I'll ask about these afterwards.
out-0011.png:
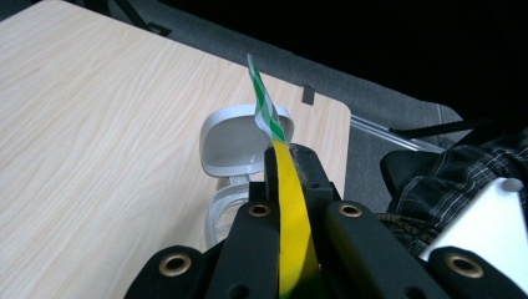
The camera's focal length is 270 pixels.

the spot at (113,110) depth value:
0.382 meters.
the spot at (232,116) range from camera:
0.189 meters.
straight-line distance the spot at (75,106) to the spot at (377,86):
1.661 meters.
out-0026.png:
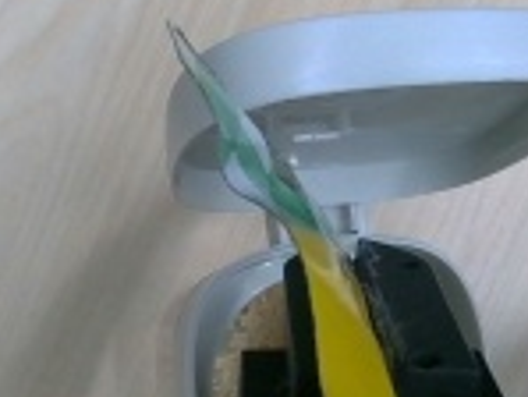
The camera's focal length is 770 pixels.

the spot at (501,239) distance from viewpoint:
0.303 meters.
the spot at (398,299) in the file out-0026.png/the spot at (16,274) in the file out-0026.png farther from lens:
The spot at (16,274) in the file out-0026.png.
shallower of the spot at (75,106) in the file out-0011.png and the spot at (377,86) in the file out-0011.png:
The spot at (75,106) in the file out-0011.png.
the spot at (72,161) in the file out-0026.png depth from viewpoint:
0.280 meters.
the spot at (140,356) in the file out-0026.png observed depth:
0.272 meters.
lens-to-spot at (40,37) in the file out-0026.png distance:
0.286 meters.
